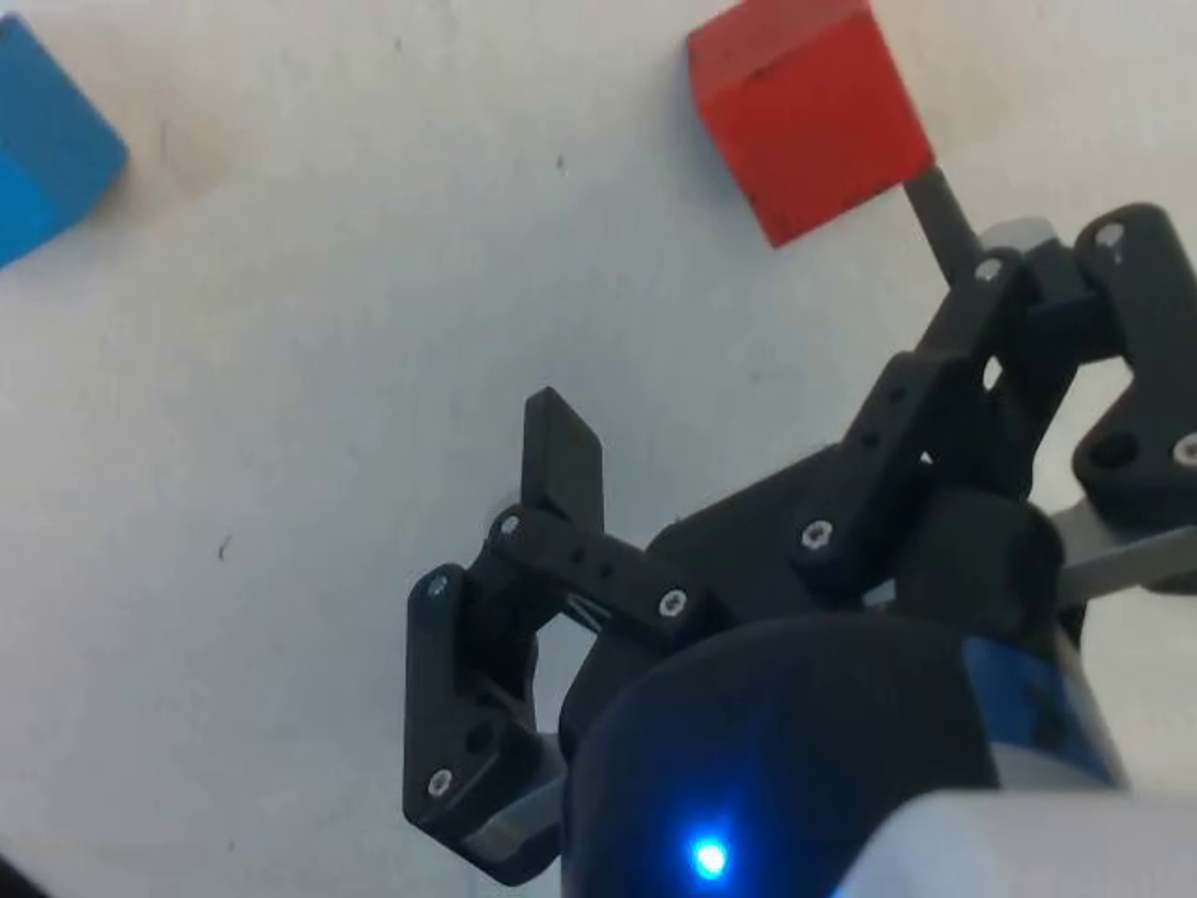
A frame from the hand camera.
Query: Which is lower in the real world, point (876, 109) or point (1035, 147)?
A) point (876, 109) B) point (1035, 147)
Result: B) point (1035, 147)
